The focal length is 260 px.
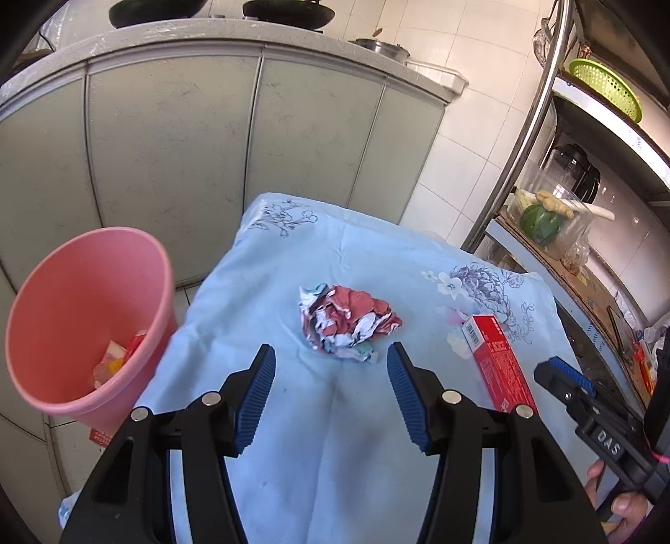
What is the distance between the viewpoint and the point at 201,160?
502mm

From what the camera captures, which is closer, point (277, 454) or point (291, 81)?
point (277, 454)

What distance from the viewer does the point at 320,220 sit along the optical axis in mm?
310

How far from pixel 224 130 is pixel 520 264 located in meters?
0.737

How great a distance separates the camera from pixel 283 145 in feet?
1.983

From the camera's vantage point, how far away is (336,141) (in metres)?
0.688

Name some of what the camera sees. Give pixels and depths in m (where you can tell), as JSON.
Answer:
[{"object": "metal shelf rack", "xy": [570, 249]}, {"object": "pink bin", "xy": [84, 327]}, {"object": "green basket", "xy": [606, 88]}, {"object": "light blue floral cloth", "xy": [335, 419], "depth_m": 0.165}]

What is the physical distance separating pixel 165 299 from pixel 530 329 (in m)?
0.443

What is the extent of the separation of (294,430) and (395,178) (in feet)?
3.308

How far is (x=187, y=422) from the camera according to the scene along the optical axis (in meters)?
0.060

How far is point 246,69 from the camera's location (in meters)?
0.396

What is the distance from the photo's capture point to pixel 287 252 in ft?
0.886

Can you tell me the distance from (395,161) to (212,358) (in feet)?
3.120

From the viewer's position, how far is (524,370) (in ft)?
0.772

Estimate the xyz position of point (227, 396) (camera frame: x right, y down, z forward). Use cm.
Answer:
(-3.7, 3.9, 7.9)

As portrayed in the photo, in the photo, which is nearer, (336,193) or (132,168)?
(132,168)

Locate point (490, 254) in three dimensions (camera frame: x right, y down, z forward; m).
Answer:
(0.548, -0.104, 0.775)

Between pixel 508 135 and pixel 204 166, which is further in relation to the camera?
pixel 508 135
